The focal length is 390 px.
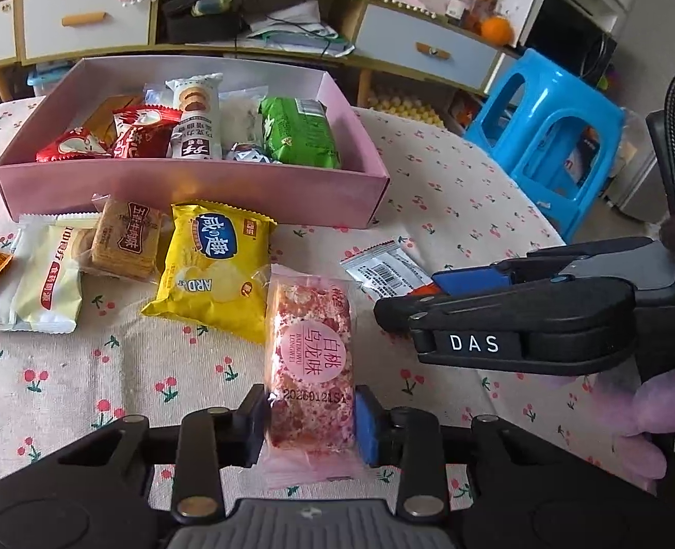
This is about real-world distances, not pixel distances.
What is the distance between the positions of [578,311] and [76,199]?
0.806 feet

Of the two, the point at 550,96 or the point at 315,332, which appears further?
the point at 550,96

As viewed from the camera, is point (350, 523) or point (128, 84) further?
point (128, 84)

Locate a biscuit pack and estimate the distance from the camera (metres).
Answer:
(127, 237), 0.175 metres

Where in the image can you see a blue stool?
(556, 128)

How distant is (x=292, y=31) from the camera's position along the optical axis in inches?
33.24

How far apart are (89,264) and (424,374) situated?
7.26 inches

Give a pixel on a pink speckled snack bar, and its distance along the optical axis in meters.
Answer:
(310, 346), 0.144 meters

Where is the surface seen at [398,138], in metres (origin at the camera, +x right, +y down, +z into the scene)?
(0.066, -0.144, 0.387)

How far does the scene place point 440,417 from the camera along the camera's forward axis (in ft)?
0.605

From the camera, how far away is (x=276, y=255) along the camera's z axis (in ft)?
0.743

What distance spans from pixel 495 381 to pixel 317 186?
6.25 inches

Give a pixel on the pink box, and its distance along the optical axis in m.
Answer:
(189, 185), 0.204 m

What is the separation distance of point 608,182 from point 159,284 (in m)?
1.901

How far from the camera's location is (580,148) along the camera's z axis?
1.272 m

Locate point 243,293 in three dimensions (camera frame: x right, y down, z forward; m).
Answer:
(-0.045, 0.009, 0.179)

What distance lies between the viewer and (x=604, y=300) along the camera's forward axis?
0.093 metres

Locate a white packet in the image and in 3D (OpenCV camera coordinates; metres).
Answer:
(50, 278), at (-0.143, -0.001, 0.153)

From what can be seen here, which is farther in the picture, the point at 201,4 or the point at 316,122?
the point at 201,4

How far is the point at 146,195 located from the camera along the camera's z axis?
0.199 metres

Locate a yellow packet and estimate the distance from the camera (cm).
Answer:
[215, 268], 18.1 cm

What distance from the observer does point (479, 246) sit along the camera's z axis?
0.297 meters

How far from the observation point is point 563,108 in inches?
28.87
